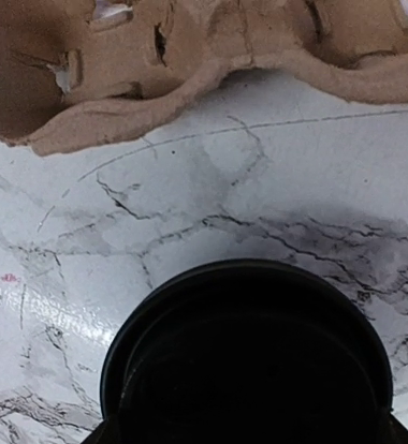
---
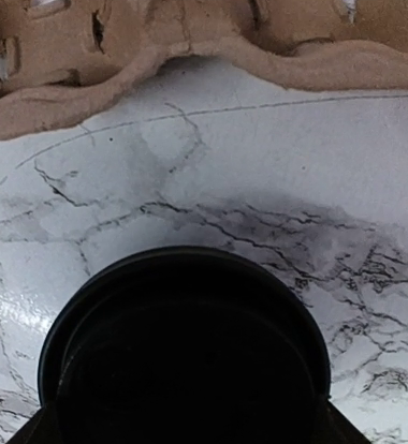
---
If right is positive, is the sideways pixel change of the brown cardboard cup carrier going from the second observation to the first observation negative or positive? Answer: Positive.
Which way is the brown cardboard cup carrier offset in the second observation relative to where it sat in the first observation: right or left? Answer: Left.
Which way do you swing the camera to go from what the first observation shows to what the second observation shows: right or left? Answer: Right.
